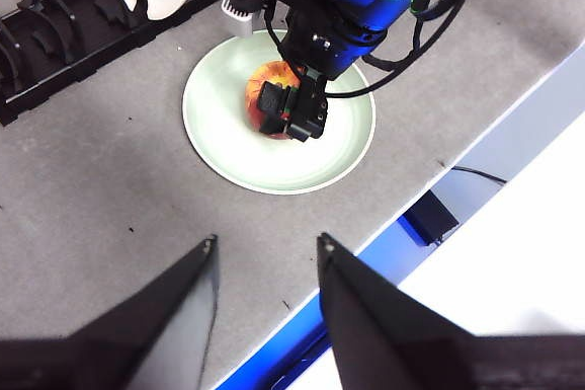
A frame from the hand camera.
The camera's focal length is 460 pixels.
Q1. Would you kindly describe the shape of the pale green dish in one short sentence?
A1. The pale green dish is round.

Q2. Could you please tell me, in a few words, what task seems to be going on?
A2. Robot handling food on tabletop

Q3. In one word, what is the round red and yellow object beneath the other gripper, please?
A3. Apple

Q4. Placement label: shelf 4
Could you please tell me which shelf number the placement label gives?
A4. The label gives shelf 4.

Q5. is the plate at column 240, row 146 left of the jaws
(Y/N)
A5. Y

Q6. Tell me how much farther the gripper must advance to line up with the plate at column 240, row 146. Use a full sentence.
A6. Projected onto the approach axis, the distance from the fingertips to the plate at column 240, row 146 comes to 13.4 inches.

